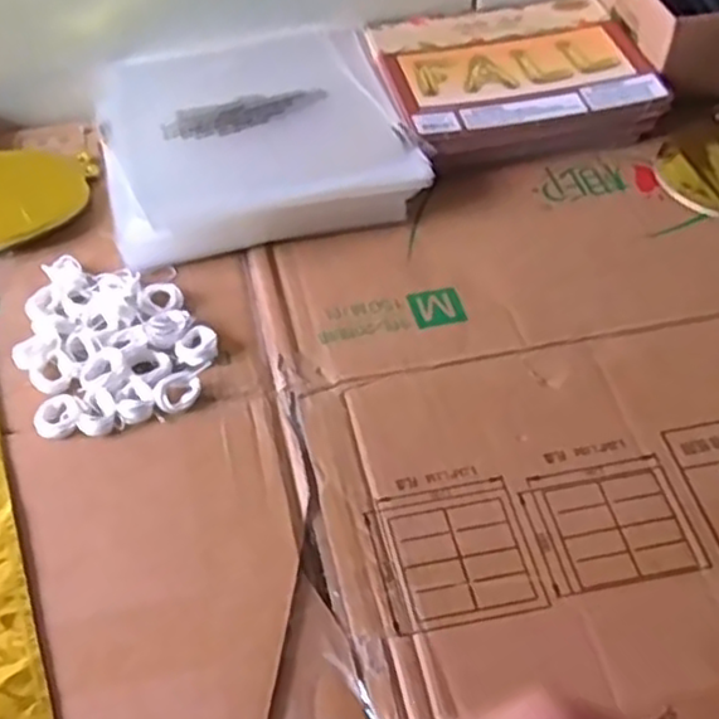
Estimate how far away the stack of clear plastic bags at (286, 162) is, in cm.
62.8
